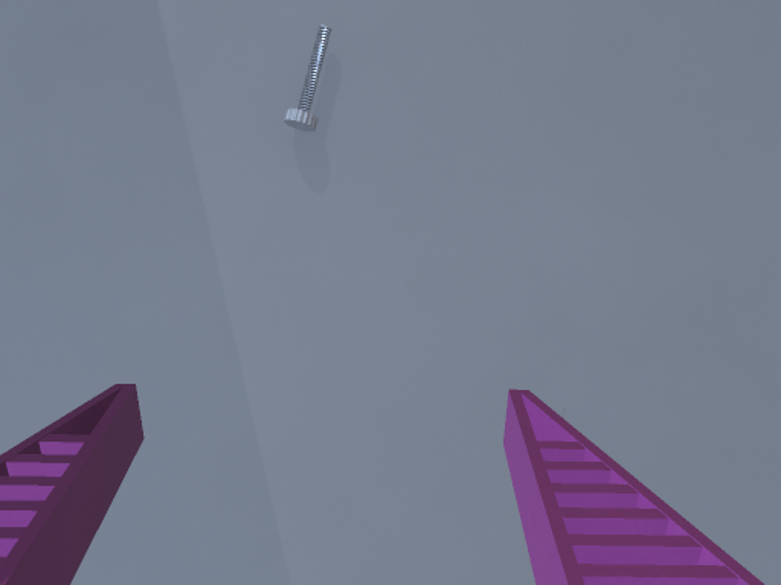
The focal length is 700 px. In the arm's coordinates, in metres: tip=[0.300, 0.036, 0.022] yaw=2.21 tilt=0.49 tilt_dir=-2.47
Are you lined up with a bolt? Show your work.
Bolt: at (313, 73)
Going straight down, the gripper lands at: (339, 397)
Error right in the image ≈ -0.008 m
Error up in the image ≈ 0.070 m
Image right, in the arm's axes = (cos(yaw), sin(yaw)) = (cos(2.21), sin(2.21)) = (-0.597, 0.803)
Image up, in the arm's axes = (-sin(yaw), cos(yaw)) = (-0.803, -0.597)
Move = error right × image right + error up × image up = -0.008 × (-0.597, 0.803) + 0.070 × (-0.803, -0.597) = (-0.051, -0.048) m
Target = tip + move = (0.300, 0.036) + (-0.051, -0.048) = (0.249, -0.012) m
Distance to move = √((-0.051)² + (-0.048)²) = 0.070 m
Lined up (within 0.02 m)? 0.070 ≥ 0.02, so no
